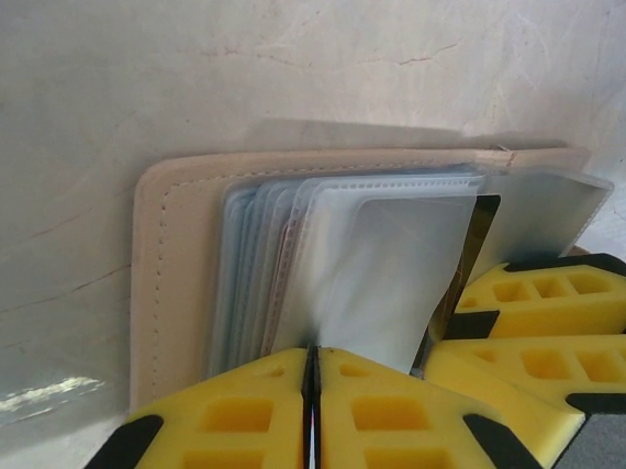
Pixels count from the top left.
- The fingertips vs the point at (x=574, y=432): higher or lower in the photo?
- Higher
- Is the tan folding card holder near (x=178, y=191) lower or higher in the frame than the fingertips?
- Higher
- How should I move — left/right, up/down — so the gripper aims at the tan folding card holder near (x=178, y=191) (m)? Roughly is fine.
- Left 0.02 m / up 0.04 m
